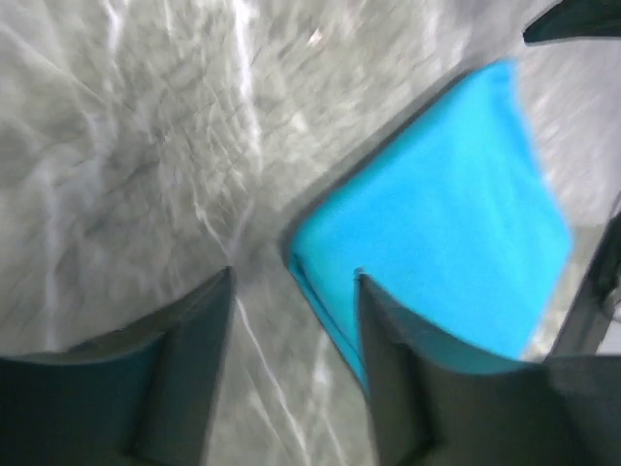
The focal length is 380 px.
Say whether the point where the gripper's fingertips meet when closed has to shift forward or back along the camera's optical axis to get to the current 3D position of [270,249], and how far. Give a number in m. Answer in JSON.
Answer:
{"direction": "forward", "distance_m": 0.042}

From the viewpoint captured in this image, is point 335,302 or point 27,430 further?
point 335,302

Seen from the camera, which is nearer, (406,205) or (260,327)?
(260,327)

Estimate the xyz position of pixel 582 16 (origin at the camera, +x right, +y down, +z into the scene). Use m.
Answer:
(0.156, -0.125, 0.214)

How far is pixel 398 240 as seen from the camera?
224mm

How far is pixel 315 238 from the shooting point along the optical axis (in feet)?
0.624

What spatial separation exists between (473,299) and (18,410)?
0.899ft

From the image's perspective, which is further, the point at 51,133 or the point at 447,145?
the point at 447,145

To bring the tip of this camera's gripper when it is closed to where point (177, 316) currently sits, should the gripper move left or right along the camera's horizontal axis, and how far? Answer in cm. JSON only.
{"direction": "left", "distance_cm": 2.7}

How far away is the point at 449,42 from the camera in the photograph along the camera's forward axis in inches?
10.67

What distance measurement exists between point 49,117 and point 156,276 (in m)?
0.070

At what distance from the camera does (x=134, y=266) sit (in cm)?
15.3

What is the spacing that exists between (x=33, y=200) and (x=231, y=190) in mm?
76

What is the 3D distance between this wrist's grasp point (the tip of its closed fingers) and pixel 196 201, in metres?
0.057

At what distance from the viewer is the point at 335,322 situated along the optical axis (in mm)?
210

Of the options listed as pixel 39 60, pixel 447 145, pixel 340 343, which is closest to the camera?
pixel 39 60

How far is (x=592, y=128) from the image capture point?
0.460 metres

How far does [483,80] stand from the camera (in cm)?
26.5

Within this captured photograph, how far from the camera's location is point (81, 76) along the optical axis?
0.449ft

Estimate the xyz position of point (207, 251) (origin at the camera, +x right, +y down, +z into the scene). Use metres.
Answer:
(-0.046, 0.007, 0.171)

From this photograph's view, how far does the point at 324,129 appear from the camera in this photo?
8.15 inches

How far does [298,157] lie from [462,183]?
0.409 ft

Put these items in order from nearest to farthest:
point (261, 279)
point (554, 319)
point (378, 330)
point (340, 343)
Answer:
point (378, 330) < point (261, 279) < point (340, 343) < point (554, 319)

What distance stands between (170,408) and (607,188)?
0.621 m

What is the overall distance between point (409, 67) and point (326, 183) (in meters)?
0.105

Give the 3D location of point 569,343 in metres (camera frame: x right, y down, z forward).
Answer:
(0.316, 0.131, 0.457)

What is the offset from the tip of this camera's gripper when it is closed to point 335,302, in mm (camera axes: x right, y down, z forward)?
(20, 18, 52)
